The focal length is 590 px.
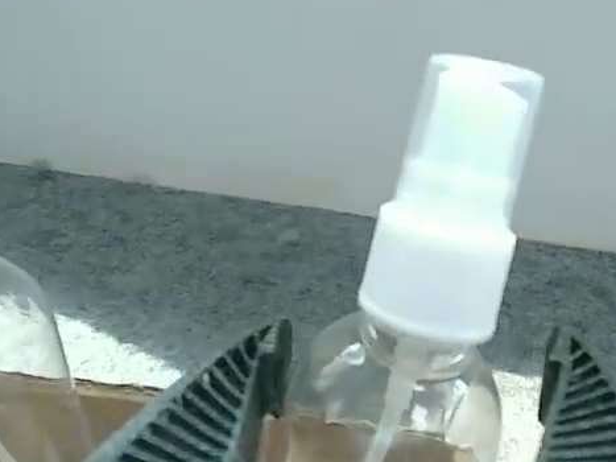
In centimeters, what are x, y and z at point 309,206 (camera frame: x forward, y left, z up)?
(33.0, -0.1, 1.4)

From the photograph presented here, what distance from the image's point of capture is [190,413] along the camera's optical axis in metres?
0.097

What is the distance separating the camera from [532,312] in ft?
0.852

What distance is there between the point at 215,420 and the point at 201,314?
16.3 centimetres

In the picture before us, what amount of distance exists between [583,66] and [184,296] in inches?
8.04

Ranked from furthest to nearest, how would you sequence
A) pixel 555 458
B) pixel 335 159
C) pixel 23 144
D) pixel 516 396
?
pixel 23 144 > pixel 335 159 > pixel 516 396 > pixel 555 458

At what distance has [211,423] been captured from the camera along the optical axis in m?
0.097

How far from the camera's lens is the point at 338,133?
30.4 cm

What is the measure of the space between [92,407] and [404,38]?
0.649 ft

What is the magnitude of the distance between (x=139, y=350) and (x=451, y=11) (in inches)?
7.66

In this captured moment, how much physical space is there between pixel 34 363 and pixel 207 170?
212 millimetres

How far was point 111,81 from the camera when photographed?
0.320 m

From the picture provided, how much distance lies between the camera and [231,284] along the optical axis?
274 millimetres

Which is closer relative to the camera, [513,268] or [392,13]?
[392,13]

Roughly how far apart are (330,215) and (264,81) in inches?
3.10

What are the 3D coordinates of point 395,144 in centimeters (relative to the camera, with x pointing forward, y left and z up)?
(29.9, -4.4, 4.4)

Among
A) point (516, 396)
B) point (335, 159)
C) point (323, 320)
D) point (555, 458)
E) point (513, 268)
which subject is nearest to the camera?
point (555, 458)

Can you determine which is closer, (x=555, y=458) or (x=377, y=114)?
(x=555, y=458)

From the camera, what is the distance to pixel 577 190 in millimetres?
288

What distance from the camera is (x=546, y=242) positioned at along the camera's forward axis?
1.003 feet

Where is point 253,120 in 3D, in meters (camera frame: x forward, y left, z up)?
(0.312, 0.028, 0.058)

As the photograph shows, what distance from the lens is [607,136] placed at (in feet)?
0.885

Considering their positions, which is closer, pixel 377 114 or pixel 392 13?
pixel 392 13
